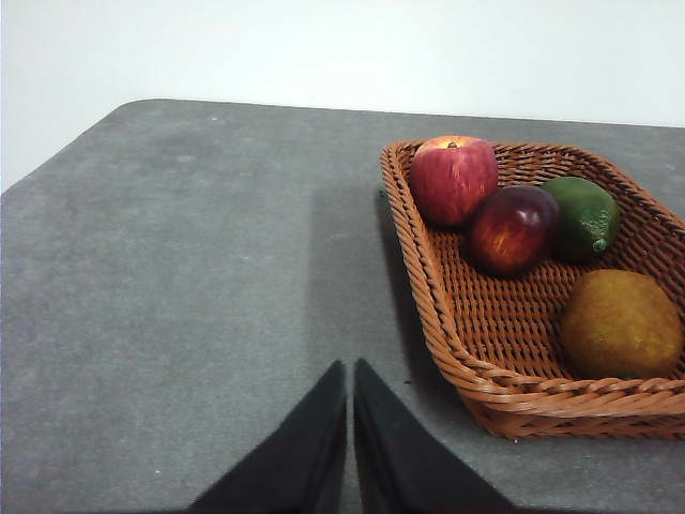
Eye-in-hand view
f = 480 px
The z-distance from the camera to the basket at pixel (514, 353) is 29 cm.
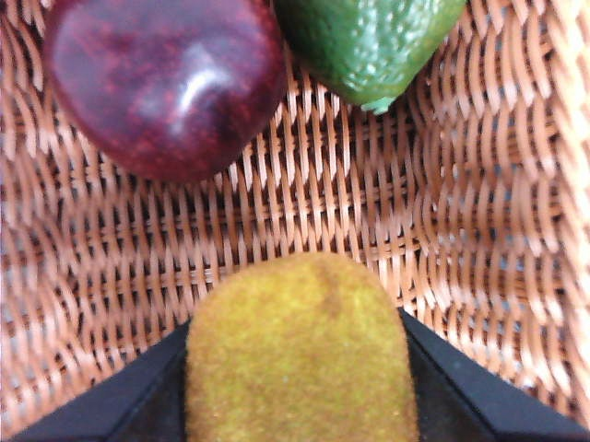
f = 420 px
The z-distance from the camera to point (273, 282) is 9 cm.
